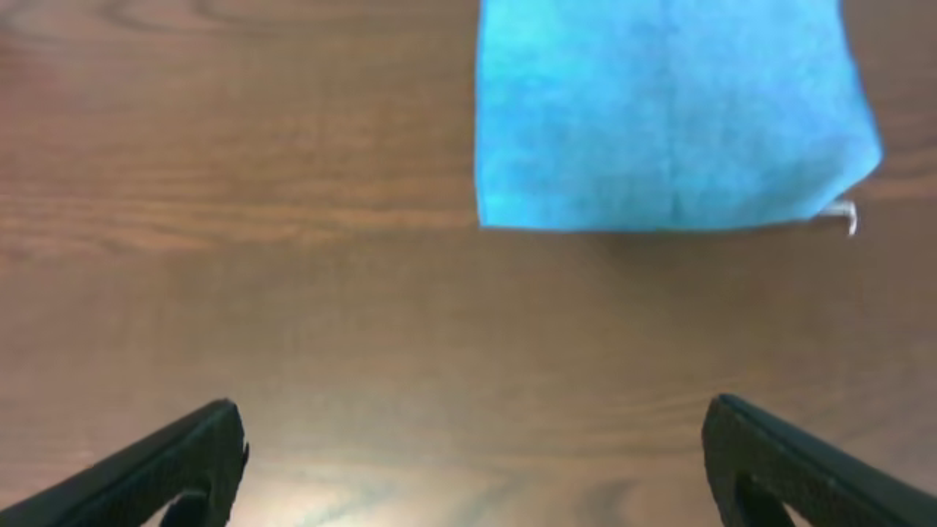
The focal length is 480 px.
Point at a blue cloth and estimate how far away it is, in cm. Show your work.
Pixel: (666, 109)
Endpoints: (476, 113), (873, 117)
Size in pixels = √((873 - 476)² + (117 - 113)²) = 397 px
Actual size ≈ 30.2 cm
Depth = focal length × actual size / size in pixels = 480 × 30.2 / 397 = 36.5 cm
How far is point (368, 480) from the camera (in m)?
0.32
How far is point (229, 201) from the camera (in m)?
0.38
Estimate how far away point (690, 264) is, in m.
0.34
